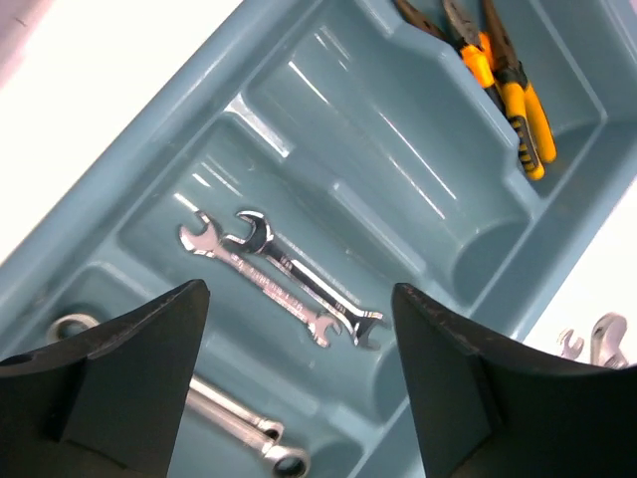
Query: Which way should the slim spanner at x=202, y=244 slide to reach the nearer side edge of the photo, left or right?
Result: left
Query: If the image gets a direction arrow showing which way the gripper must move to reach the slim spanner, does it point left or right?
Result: left
